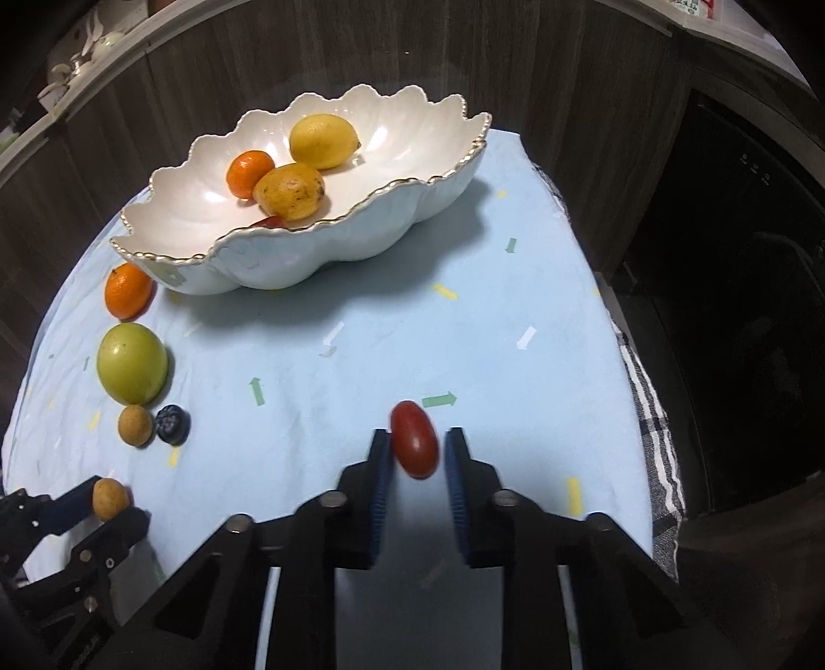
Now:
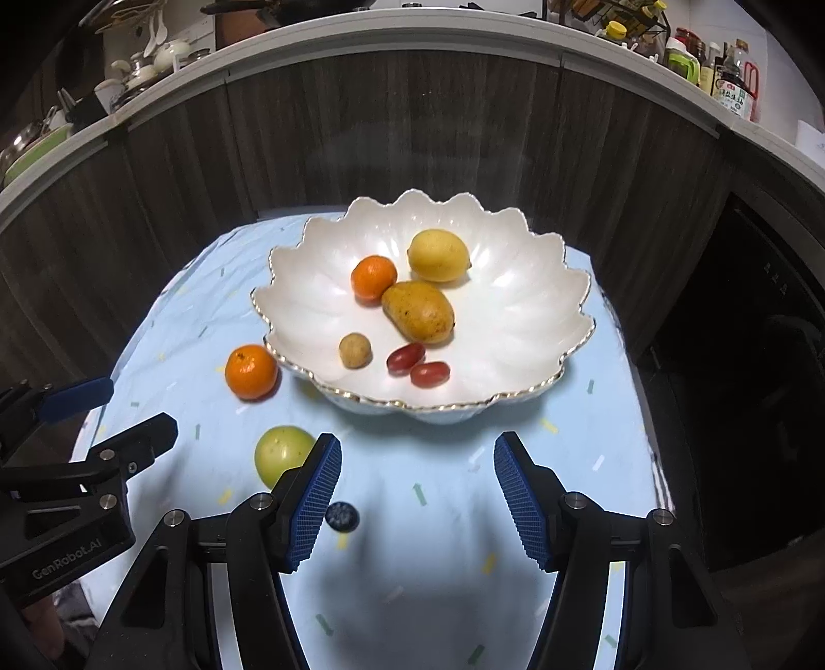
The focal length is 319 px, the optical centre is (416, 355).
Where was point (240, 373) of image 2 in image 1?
[112, 289]
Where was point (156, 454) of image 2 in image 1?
moved
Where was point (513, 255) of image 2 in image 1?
[413, 129]
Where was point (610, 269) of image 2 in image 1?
[565, 171]
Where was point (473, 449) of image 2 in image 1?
[330, 327]
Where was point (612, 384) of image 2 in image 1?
[545, 242]
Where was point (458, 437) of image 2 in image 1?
[313, 314]
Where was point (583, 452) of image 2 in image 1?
[500, 323]
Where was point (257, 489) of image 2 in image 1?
[116, 407]
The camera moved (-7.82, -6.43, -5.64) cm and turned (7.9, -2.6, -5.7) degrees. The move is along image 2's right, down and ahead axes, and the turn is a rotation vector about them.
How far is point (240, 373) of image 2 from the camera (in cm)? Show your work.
Match in image 1: (112, 289)
Lens distortion: too large to triangulate
Depth by eye ≈ 22.7 cm
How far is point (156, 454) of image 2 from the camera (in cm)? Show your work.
Match in image 1: it moved, so can't triangulate
Depth by eye ≈ 10.4 cm
